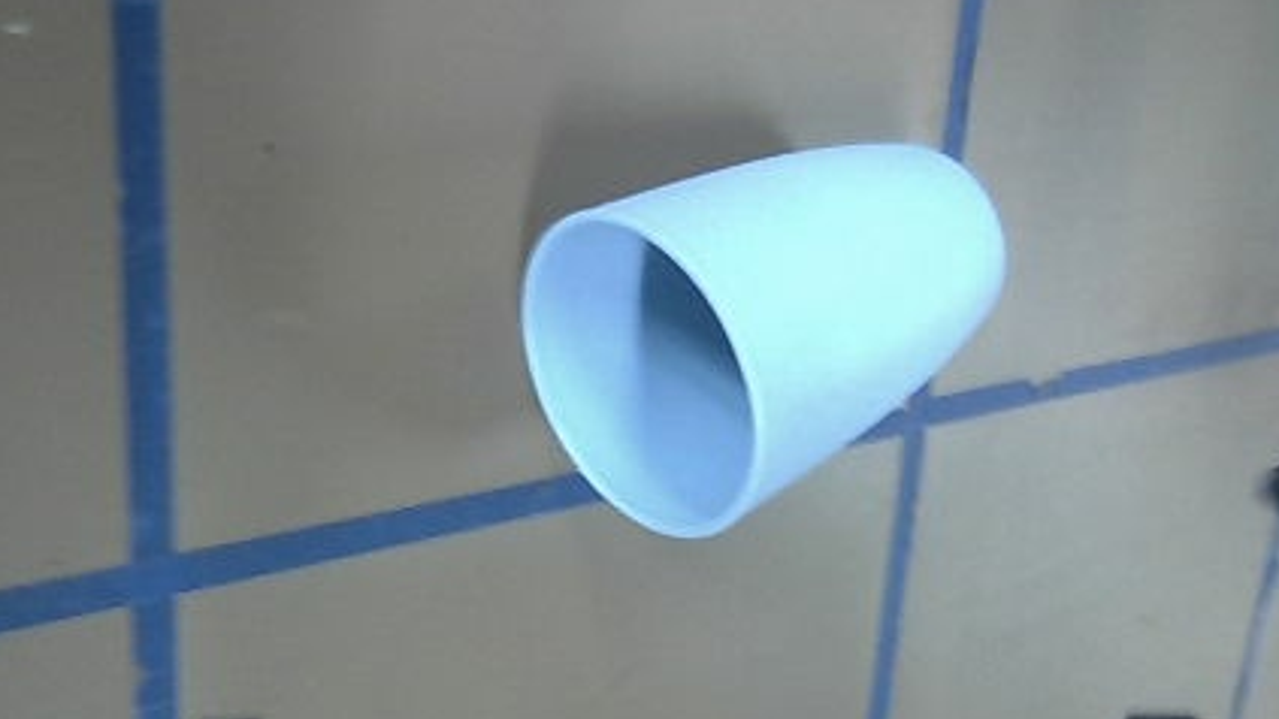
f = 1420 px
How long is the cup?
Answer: Approximately 4.8 inches.
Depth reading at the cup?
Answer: Approximately 11.3 inches.
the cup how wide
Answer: Approximately 2.7 inches.
